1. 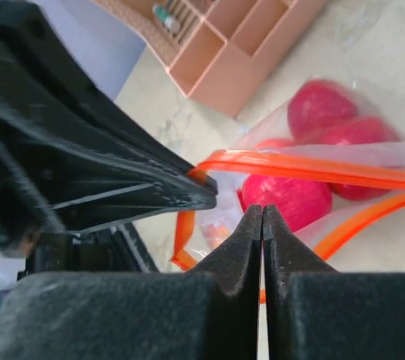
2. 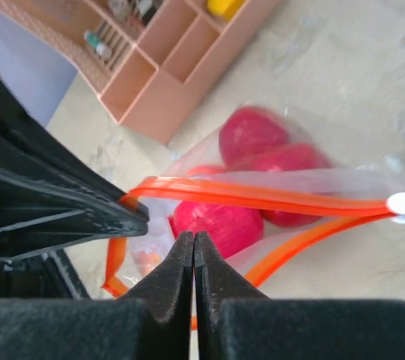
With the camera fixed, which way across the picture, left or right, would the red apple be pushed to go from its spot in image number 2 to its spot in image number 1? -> right
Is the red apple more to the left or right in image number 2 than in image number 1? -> left
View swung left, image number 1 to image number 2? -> no
